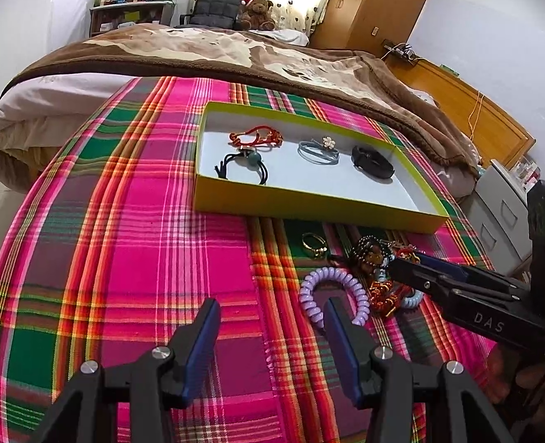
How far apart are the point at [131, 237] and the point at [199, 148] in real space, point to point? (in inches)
Around 3.6 inches, point to point.
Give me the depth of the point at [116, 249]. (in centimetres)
That's 14.5 centimetres.
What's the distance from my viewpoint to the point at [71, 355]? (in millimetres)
Roughly 90 millimetres from the viewpoint.
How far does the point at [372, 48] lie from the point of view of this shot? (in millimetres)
Somewhere near 1637 millimetres.
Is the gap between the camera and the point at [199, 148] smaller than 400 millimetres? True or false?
true
